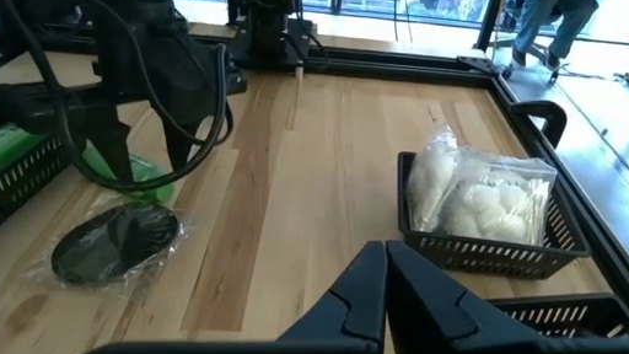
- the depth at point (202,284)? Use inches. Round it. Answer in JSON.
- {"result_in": 13}
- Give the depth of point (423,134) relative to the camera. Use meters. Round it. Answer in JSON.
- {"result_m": 0.52}
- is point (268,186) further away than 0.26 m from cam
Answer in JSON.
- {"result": true}
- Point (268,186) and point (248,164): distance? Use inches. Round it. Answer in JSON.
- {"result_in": 2}
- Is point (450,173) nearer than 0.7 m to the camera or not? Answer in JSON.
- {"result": true}
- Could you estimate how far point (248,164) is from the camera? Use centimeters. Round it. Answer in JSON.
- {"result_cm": 45}
